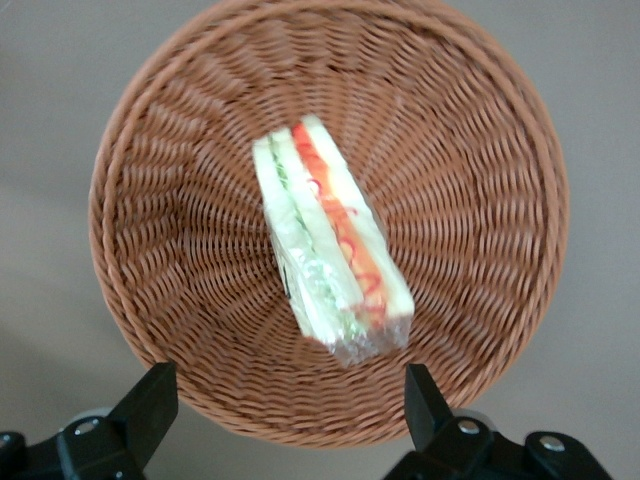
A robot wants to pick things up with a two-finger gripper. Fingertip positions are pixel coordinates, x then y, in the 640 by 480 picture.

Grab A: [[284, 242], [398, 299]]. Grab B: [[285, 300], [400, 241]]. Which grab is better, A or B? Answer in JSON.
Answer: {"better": "B", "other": "finger_hits_object"}

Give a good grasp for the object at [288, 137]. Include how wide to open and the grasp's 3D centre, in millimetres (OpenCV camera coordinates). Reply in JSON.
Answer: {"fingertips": [[274, 298], [407, 228]], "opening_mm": 75, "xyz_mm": [8, 9, 194]}

